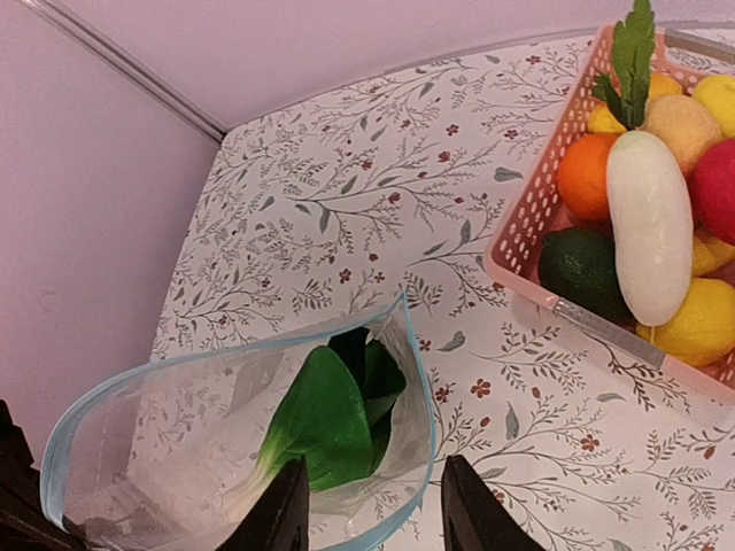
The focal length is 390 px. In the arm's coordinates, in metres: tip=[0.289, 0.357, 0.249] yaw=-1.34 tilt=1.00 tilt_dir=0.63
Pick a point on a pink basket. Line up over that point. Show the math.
Pink basket: pixel (536, 212)
Spot straight below the gripper: (528, 446)
Error right in the picture ≈ 0.043 m
Error up in the picture ≈ 0.179 m
Picture right, in the arm's axes = (cos(yaw), sin(yaw)) = (cos(-1.34), sin(-1.34)) = (0.229, -0.973)
Picture up, in the arm's axes = (-sin(yaw), cos(yaw)) = (0.973, 0.229)
Move = error right * picture right + error up * picture up = 0.043 * (0.229, -0.973) + 0.179 * (0.973, 0.229) = (0.184, -0.001) m
Goal = tip + move = (0.289, 0.357) + (0.184, -0.001) = (0.473, 0.356) m
Distance to move = sqrt(0.184^2 + (-0.001)^2) = 0.184 m
Lined up before moving (within 0.02 m)? 0.184 >= 0.02, so no
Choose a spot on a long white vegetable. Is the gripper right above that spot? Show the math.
Long white vegetable: pixel (647, 184)
Spot straight below the gripper: (528, 446)
Error right in the picture ≈ 0.123 m
Error up in the picture ≈ 0.140 m
Picture right, in the arm's axes = (cos(yaw), sin(yaw)) = (cos(-1.34), sin(-1.34)) = (0.229, -0.973)
Picture up, in the arm's axes = (-sin(yaw), cos(yaw)) = (0.973, 0.229)
Move = error right * picture right + error up * picture up = 0.123 * (0.229, -0.973) + 0.140 * (0.973, 0.229) = (0.164, -0.088) m
Goal = tip + move = (0.289, 0.357) + (0.164, -0.088) = (0.453, 0.269) m
Distance to move = sqrt(0.164^2 + (-0.088)^2) = 0.186 m
Lined up (within 0.02 m)? 0.186 >= 0.02, so no
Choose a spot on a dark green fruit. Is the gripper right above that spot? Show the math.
Dark green fruit: pixel (578, 257)
Spot straight below the gripper: (528, 446)
Error right in the picture ≈ 0.066 m
Error up in the picture ≈ 0.124 m
Picture right, in the arm's axes = (cos(yaw), sin(yaw)) = (cos(-1.34), sin(-1.34)) = (0.229, -0.973)
Picture up, in the arm's axes = (-sin(yaw), cos(yaw)) = (0.973, 0.229)
Move = error right * picture right + error up * picture up = 0.066 * (0.229, -0.973) + 0.124 * (0.973, 0.229) = (0.136, -0.036) m
Goal = tip + move = (0.289, 0.357) + (0.136, -0.036) = (0.425, 0.321) m
Distance to move = sqrt(0.136^2 + (-0.036)^2) = 0.141 m
Lined up (within 0.02 m)? 0.141 >= 0.02, so no
